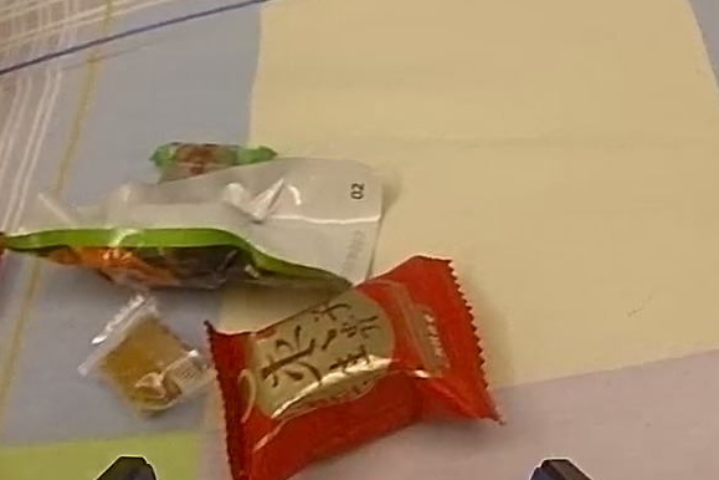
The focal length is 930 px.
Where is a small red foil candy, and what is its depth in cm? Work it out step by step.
Position in the image: (383, 357)
Endpoints: (224, 419), (475, 333)
Size in pixels = √((475 - 224)² + (419 - 333)²) = 265 px
Actual size ≈ 6.2 cm
Distance = focal length × actual size / size in pixels = 930 × 6.2 / 265 = 21.8 cm
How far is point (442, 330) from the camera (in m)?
0.216
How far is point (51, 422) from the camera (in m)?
0.257
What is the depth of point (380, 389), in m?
0.203
